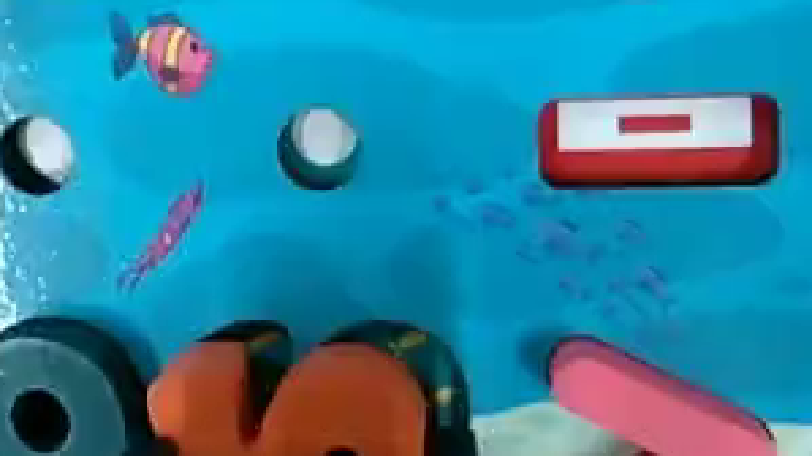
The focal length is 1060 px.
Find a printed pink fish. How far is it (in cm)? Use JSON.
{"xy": [175, 55], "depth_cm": 15.8}
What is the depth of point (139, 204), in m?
0.16
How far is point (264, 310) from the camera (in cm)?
16.2
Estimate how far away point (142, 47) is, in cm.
15.9
